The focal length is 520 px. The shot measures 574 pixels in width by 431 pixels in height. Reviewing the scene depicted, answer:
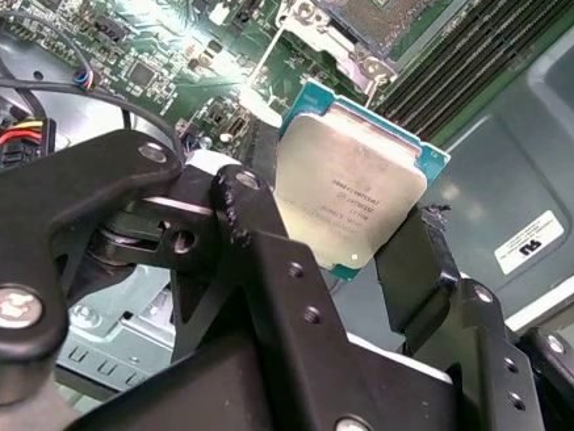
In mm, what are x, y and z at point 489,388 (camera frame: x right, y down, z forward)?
(33, 28, 84)

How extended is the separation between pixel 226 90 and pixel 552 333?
229 mm

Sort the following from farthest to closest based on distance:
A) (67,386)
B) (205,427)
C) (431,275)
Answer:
1. (67,386)
2. (431,275)
3. (205,427)

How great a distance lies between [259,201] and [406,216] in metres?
0.059

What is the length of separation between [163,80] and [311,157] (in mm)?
186

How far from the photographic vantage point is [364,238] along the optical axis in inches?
6.04

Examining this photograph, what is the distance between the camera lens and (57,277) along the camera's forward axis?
0.225 feet

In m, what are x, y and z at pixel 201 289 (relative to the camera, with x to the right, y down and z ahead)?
(-0.018, 0.016, 0.110)

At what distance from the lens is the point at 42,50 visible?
0.300 meters

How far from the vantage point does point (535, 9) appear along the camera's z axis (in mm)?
264

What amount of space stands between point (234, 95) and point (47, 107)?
0.120 metres

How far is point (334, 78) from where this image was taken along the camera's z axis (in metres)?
0.292

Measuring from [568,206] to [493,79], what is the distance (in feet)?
0.345

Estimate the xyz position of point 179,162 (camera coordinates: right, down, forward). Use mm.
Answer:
(-22, -11, 107)

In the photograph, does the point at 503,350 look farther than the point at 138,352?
No

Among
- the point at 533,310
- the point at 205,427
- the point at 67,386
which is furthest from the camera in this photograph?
the point at 67,386

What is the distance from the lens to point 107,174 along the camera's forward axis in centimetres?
9.2

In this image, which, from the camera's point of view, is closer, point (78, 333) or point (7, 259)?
point (7, 259)

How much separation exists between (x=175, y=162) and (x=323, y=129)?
0.144 ft

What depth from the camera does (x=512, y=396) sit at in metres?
0.085

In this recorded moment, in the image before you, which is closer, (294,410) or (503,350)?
(294,410)

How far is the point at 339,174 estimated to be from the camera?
0.141 m

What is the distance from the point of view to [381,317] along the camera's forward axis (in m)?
0.270
